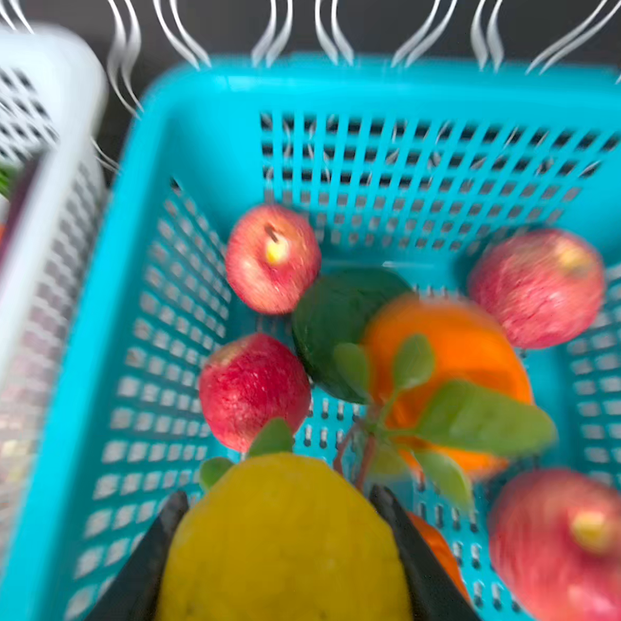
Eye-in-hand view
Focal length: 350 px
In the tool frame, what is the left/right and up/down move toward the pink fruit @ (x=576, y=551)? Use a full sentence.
It's 12.0 centimetres to the right and 5.6 centimetres down in the gripper's frame.

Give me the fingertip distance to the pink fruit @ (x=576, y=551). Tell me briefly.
13.4 centimetres away.

